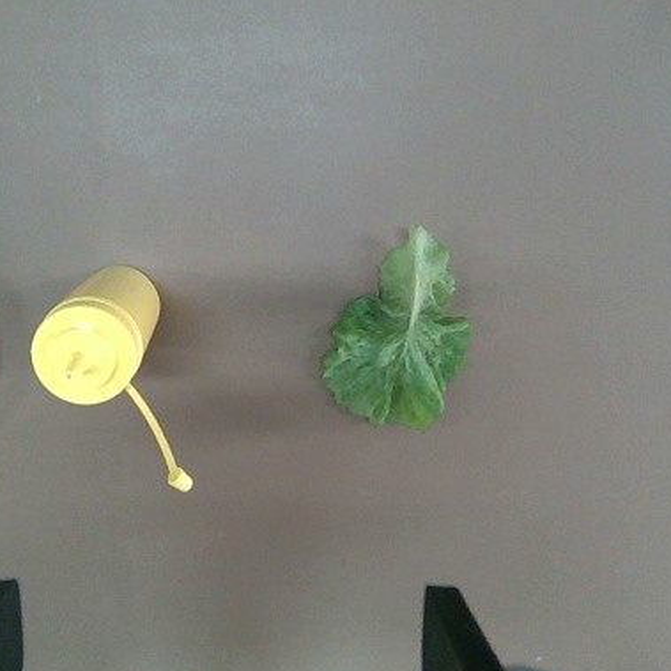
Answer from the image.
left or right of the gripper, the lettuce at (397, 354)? right
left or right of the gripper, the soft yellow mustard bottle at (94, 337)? left
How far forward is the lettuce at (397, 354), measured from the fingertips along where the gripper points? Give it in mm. 410
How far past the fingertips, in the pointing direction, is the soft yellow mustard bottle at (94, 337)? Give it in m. 0.242
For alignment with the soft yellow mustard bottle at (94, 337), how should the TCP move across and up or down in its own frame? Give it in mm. 91 to the left and 42 up
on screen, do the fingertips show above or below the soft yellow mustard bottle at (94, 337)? below
